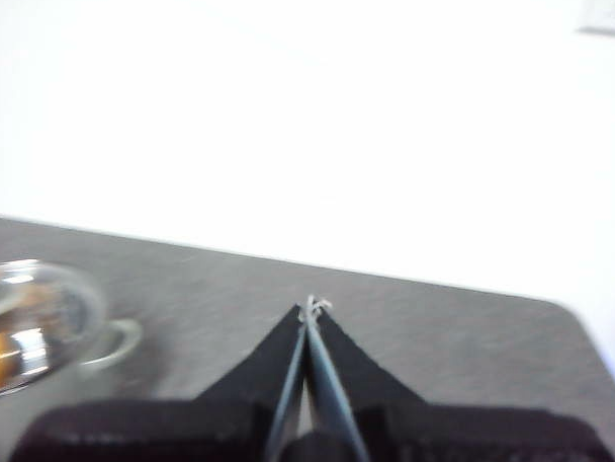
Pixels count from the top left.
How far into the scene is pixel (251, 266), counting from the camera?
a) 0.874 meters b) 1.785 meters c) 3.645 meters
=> a
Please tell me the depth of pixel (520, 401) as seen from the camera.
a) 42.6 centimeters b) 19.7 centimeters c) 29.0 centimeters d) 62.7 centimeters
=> d
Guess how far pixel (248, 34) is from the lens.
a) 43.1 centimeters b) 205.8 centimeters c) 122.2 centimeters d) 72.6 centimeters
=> d
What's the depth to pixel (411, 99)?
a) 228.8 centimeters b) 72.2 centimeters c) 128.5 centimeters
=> b
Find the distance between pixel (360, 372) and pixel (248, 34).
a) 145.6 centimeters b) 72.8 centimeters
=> b
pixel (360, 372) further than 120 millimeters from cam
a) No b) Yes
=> a
